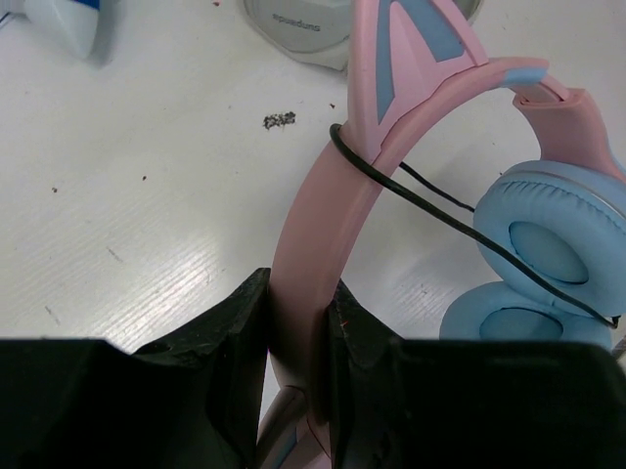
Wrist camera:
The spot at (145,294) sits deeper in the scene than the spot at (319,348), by 19.4 cm.
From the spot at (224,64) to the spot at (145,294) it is 20.1 cm.
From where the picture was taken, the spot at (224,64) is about 32.2 cm away.
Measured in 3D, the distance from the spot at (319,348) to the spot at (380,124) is 6.5 cm.
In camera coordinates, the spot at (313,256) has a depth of 10.7 cm.
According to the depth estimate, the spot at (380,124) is 10.2 cm from the camera.
